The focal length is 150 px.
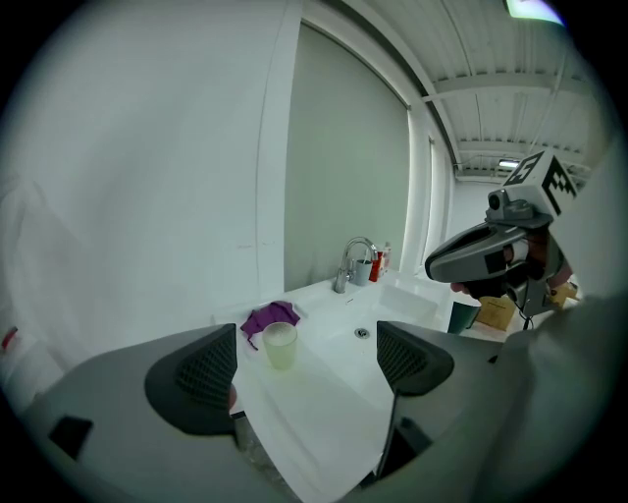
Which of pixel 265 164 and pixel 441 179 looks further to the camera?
pixel 441 179

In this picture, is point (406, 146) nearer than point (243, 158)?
No

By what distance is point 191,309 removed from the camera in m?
0.37

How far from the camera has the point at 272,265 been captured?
50.6cm

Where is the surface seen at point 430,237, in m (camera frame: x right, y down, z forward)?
(1.890, -0.246, 2.033)

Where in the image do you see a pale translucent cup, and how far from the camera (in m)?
(279, 347), 0.267 m

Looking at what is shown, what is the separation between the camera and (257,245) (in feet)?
1.51

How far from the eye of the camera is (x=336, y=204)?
2.745ft

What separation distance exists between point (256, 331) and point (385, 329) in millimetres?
424

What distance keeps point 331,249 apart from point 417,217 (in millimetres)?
1279

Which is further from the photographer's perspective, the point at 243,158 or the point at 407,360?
the point at 243,158

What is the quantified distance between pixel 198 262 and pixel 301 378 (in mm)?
415

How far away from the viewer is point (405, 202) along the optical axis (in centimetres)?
143.7

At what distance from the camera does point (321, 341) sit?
0.51 m

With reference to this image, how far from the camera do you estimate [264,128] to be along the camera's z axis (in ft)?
1.24

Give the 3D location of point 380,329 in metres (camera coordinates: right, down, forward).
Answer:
(0.050, 0.058, 0.098)

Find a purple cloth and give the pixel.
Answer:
(269,317)

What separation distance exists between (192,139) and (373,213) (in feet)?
3.71

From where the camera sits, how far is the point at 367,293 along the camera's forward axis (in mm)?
710
